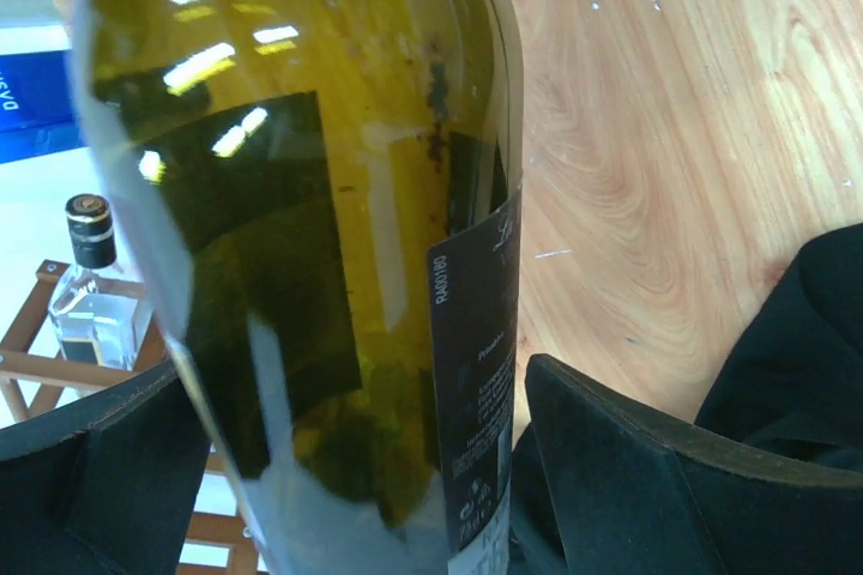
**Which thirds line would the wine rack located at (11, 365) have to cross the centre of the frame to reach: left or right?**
Right.

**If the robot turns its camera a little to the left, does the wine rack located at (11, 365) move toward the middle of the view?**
Yes.

